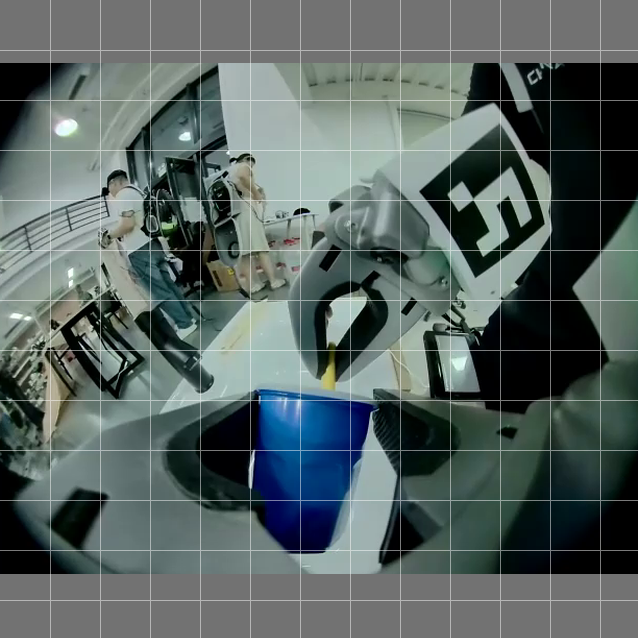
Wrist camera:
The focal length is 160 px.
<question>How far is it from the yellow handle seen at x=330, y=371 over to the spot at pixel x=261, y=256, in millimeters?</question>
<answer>Approximately 1837 mm</answer>
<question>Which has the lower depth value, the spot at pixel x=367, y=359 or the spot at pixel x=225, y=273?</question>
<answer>The spot at pixel x=367, y=359</answer>
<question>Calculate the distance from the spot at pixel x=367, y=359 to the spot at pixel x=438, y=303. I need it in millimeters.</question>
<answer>Approximately 75 mm</answer>
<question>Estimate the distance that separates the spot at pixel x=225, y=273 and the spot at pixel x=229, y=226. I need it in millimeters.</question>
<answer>Approximately 793 mm</answer>
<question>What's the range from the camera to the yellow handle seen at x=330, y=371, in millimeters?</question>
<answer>Approximately 135 mm</answer>
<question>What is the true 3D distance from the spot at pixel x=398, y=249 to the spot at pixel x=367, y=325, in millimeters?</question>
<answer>Approximately 70 mm</answer>
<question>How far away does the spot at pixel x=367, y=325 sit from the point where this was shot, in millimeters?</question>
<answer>Approximately 127 mm</answer>
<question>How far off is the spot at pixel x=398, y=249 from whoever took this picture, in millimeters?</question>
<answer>Approximately 69 mm</answer>
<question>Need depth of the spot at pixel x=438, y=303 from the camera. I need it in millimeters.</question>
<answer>Approximately 108 mm</answer>
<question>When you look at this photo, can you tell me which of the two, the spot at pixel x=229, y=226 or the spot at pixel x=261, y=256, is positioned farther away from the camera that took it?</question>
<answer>The spot at pixel x=261, y=256</answer>
